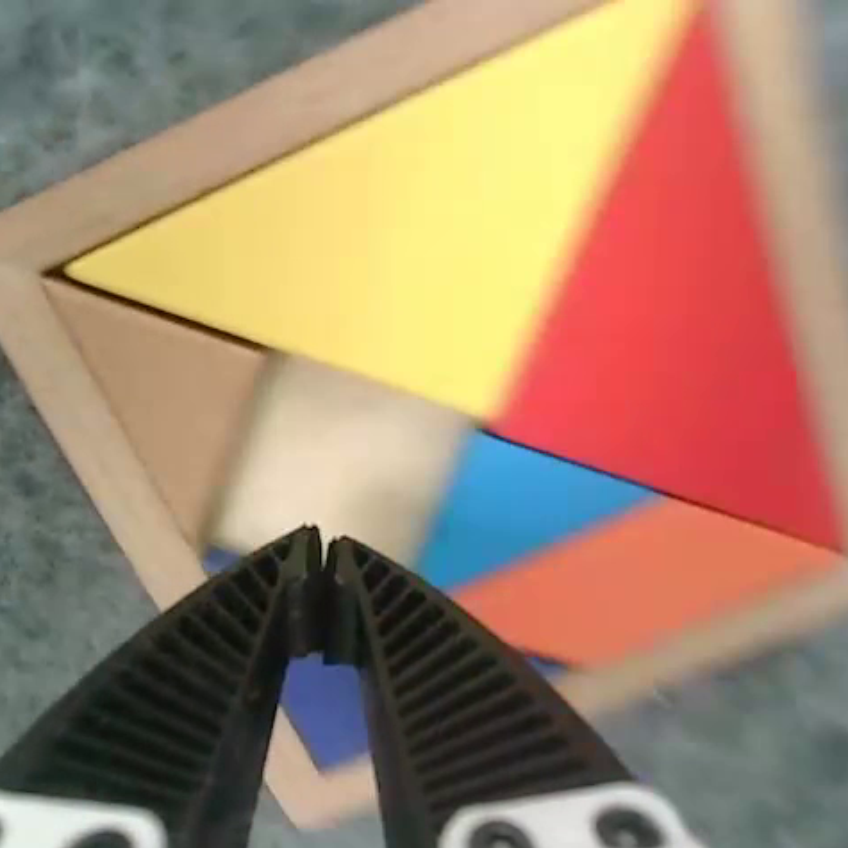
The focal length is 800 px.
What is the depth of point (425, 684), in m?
0.094
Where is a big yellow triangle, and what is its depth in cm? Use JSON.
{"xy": [397, 250], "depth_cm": 12.4}
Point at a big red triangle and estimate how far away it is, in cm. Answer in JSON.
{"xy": [659, 382], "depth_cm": 13.2}
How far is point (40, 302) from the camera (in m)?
0.124
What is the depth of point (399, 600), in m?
0.110
